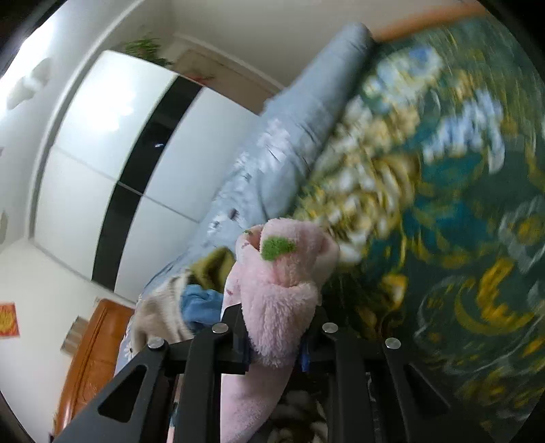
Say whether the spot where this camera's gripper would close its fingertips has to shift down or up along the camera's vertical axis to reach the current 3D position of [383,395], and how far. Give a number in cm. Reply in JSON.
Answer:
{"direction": "down", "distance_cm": 1.9}

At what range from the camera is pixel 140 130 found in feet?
4.284

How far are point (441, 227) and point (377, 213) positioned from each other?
86 mm

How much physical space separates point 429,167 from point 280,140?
0.343 m

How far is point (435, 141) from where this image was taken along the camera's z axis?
0.552 feet

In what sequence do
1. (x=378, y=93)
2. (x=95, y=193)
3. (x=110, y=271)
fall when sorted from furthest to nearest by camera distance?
(x=110, y=271)
(x=95, y=193)
(x=378, y=93)

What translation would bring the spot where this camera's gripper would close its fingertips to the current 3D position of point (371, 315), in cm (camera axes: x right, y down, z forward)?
(9.6, 4.2, 4.6)

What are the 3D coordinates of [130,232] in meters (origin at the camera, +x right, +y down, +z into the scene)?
(-1.241, -0.010, 1.541)

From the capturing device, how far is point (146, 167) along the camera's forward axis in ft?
4.680

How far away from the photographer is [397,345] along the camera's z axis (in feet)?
0.199

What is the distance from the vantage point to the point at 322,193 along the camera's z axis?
0.339m

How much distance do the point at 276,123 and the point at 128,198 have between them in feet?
4.708

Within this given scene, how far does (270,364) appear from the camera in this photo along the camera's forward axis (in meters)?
0.073

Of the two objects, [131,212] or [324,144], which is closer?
[324,144]

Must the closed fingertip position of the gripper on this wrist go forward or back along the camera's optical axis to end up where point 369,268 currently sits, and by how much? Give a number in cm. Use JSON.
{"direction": "forward", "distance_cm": 7.3}

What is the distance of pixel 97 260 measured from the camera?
4.901 feet

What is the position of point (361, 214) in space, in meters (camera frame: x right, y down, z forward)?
(0.113, -0.024, 0.244)

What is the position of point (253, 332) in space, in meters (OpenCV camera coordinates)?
(-0.007, 0.038, 0.074)

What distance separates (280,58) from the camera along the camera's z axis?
1.929 metres

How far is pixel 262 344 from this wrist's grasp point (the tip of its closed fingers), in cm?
5.8

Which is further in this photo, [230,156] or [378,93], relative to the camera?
[230,156]

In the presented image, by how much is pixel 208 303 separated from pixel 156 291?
16.7 centimetres

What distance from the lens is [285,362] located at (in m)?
0.074

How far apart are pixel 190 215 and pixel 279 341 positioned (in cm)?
175.0

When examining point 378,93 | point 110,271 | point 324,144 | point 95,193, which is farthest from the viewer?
point 110,271

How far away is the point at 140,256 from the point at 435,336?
2016 millimetres

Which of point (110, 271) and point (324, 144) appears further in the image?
point (110, 271)
